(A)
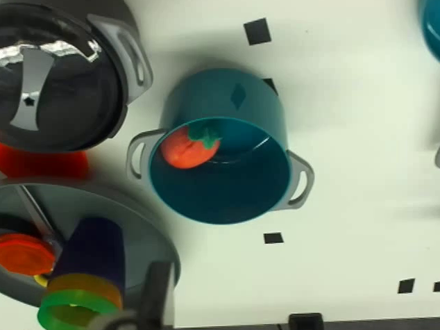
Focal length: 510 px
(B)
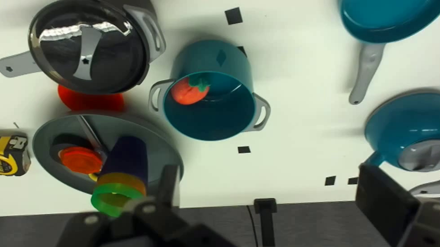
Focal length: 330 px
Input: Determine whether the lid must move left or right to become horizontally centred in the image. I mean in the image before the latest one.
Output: Right
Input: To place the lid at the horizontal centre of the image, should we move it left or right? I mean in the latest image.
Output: Right
